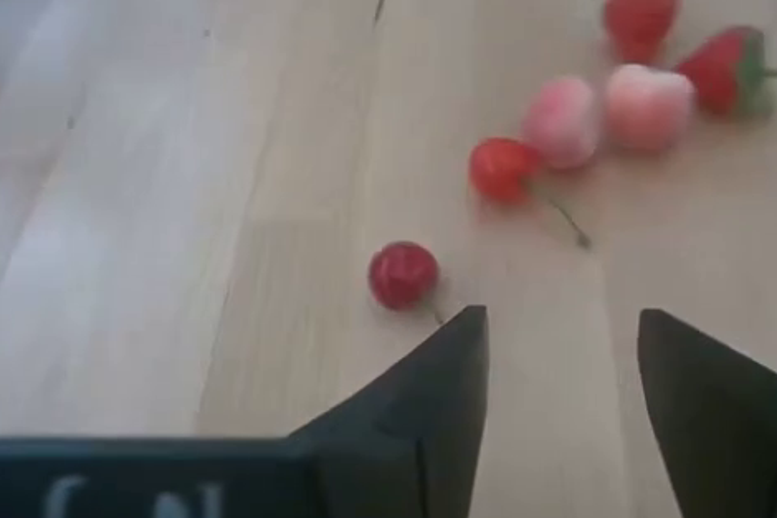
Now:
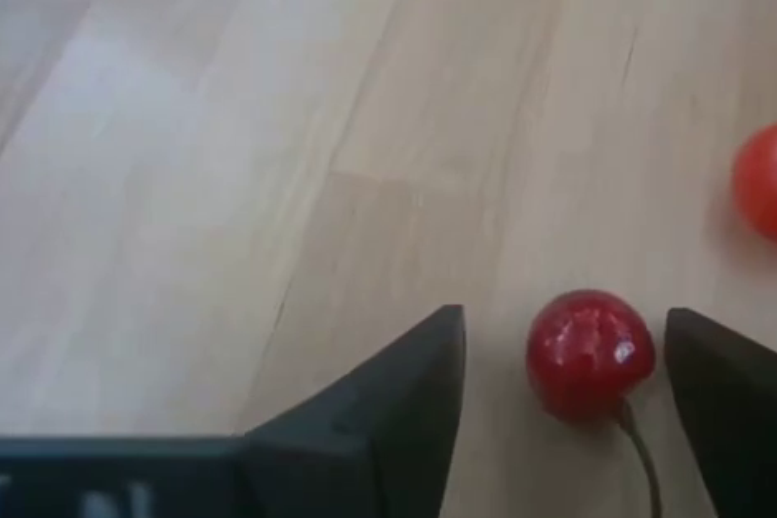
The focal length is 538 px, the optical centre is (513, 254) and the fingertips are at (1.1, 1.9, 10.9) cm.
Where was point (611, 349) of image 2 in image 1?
[412, 267]
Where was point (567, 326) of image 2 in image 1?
[387, 260]
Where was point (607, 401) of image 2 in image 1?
[412, 293]
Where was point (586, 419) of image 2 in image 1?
[402, 305]
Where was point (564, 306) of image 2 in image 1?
[385, 251]
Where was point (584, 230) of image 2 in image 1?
[399, 219]
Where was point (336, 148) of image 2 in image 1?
[247, 204]
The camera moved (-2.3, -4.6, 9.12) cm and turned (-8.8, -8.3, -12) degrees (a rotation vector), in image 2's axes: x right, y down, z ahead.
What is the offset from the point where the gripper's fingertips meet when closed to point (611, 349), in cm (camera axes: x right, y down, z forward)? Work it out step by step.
Match in image 1: (412, 267)
Lens distortion: small
With the camera's turn undone = (412, 267) rotated by (8.8, 8.3, 12) degrees = (498, 172)
Disparity in y = 172 − 349 = -177 px
Pixels from centre = 172 − 254 = -82 px
Depth = (focal length × move down − pixels from centre × move ahead) ÷ disparity = (538 × (-4.6) − (-82) × 9.12) ÷ (-177) = (-2474.8 − (-747.84)) ÷ (-177) = -1726.96 ÷ (-177) = 9.8 cm
Right of the camera = (x − centre x) × depth ÷ focal length = (611 − 513) × 9.8 ÷ 538 = 1.8 cm
Down from the camera = (y − centre y) × depth ÷ focal length = (349 − 254) × 9.8 ÷ 538 = 1.7 cm
From the fingertips = (right, down, depth) − fingertips = (1.8, 1.7, 9.8) − (1.1, 1.9, 10.9) = (0.7, -0.2, -1.1) cm
Between the fingers? yes
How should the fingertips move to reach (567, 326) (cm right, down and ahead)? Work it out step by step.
Match in image 1: (387, 260)
Lens distortion: small
With the camera's turn undone = (387, 260) rotated by (8.8, 8.3, 12) degrees = (476, 160)
Disparity in y = 160 − 326 = -166 px
Pixels from centre = 160 − 254 = -94 px
Depth = (focal length × move down − pixels from centre × move ahead) ÷ disparity = (538 × (-4.6) − (-94) × 9.12) ÷ (-166) = (-2474.8 − (-857.28)) ÷ (-166) = -1617.52 ÷ (-166) = 9.7 cm
Right of the camera = (x − centre x) × depth ÷ focal length = (567 − 513) × 9.7 ÷ 538 = 1.0 cm
Down from the camera = (y − centre y) × depth ÷ focal length = (326 − 254) × 9.7 ÷ 538 = 1.3 cm
From the fingertips = (right, down, depth) − fingertips = (1.0, 1.3, 9.7) − (1.1, 1.9, 10.9) = (-0.1, -0.6, -1.2) cm
Between the fingers? yes
